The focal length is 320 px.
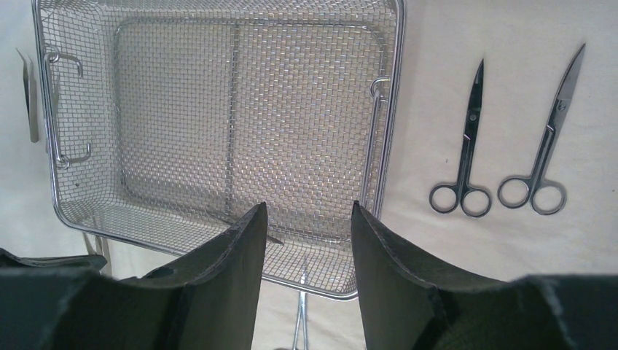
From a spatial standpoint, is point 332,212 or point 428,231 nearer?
point 428,231

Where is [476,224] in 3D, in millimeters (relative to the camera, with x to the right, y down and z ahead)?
(151, 45, 285)

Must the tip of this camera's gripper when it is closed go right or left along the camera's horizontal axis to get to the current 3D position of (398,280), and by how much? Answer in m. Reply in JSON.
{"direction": "right", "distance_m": 0.021}

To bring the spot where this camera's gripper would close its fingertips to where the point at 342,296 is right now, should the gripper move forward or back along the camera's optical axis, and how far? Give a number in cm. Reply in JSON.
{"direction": "forward", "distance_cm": 11.7}

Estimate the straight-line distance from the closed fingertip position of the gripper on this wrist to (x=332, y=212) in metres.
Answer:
0.177

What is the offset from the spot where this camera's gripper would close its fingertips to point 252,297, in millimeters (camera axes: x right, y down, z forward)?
(-19, 27, -38)

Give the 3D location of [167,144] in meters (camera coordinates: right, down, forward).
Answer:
(-0.168, -0.036, 0.366)

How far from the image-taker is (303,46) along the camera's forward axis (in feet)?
0.983

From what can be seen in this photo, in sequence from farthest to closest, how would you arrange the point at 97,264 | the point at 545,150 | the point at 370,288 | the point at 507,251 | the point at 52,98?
the point at 97,264
the point at 52,98
the point at 507,251
the point at 545,150
the point at 370,288

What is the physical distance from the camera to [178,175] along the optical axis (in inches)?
14.57

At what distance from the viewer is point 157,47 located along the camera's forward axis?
1.134 ft

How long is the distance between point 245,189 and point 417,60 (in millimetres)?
215

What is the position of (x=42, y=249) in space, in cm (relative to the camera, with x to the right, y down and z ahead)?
(-40.5, 11.1, 46.7)

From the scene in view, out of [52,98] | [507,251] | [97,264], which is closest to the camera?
[507,251]

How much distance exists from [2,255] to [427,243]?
15.13 inches

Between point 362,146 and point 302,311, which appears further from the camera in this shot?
point 302,311

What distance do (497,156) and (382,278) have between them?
9.29 inches

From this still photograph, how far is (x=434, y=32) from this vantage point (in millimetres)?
265

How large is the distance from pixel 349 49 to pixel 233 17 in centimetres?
12.4

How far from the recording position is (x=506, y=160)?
0.268 metres

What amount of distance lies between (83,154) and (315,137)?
272 mm

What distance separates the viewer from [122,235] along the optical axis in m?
0.337

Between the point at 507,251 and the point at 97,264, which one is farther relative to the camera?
the point at 97,264

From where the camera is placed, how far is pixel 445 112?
27.5 centimetres

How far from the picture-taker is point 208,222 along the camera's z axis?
0.369 meters

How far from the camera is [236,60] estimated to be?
32.2 cm

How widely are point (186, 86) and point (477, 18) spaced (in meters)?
0.290
